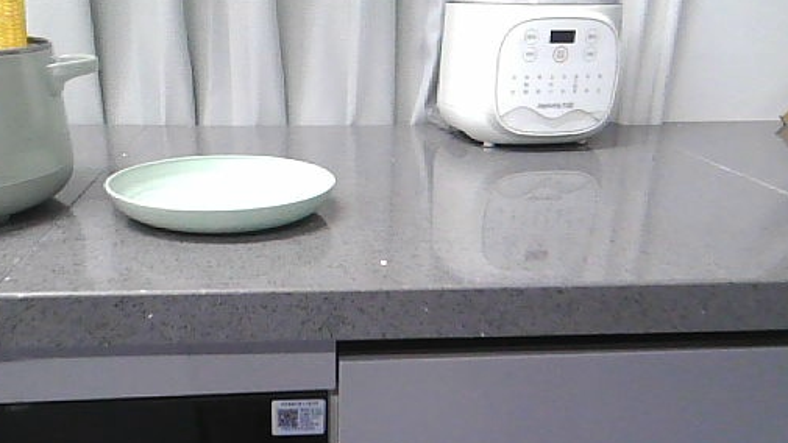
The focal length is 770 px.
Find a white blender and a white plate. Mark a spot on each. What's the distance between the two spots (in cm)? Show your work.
White blender: pixel (531, 36), depth ≈ 88.0 cm
White plate: pixel (198, 192), depth ≈ 71.2 cm
Offset in the image plane ≈ 40.0 cm
Depth offset = 88.0 - 71.2 = 16.8 cm
Straight-line distance = √(offset in the image plane² + depth offset²) = √(40.0² + 16.8²) = 43.4 cm
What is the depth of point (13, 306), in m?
0.51
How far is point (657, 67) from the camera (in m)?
1.10
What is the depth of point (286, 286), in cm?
52.6
